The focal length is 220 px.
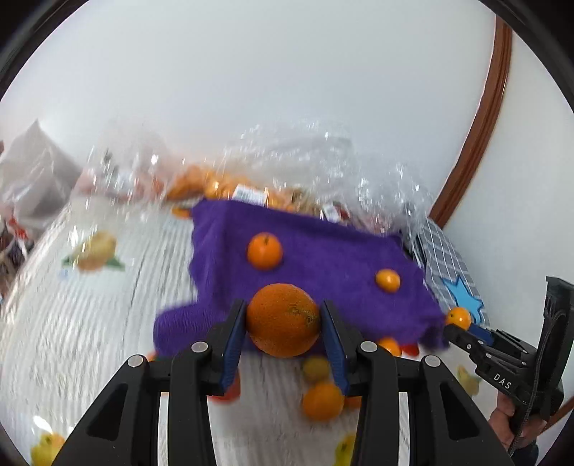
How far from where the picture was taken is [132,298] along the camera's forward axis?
171 mm

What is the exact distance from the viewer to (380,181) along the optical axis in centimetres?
40.8

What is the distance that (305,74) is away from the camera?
0.333 metres

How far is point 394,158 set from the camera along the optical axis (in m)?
0.495

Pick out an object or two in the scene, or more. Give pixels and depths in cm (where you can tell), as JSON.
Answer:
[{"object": "white fruit-print tablecloth", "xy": [71, 322]}, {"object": "purple cloth", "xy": [323, 258], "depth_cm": 32.9}]

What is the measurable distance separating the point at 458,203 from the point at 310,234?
60.7cm

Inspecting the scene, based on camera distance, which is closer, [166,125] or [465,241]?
[166,125]

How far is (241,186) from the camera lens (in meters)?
0.370

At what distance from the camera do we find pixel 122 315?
0.153m

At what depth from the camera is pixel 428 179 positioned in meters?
0.560

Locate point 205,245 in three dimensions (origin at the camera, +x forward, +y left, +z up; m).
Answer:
(0.228, 0.085, 0.003)

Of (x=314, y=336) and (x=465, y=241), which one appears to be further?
(x=465, y=241)

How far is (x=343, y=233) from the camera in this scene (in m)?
0.374

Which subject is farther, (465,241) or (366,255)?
(465,241)

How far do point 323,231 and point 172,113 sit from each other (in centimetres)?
36.5

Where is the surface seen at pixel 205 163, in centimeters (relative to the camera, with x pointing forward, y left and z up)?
(36.6, 14.5, 15.5)

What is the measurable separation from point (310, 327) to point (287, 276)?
16.8 cm

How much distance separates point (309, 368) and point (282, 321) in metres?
0.101
